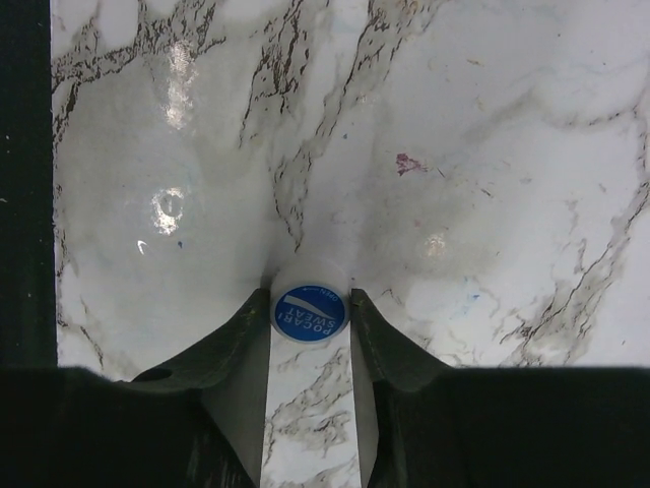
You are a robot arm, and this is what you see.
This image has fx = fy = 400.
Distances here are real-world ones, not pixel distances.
From the point at x=407, y=378 to the point at x=412, y=289 it is eighty-eight millimetres.
As for the point at x=407, y=378 and the point at x=52, y=137, the farther away is the point at x=52, y=137.
The range from the camera to the point at x=469, y=81 is one hundred twenty millimetres.
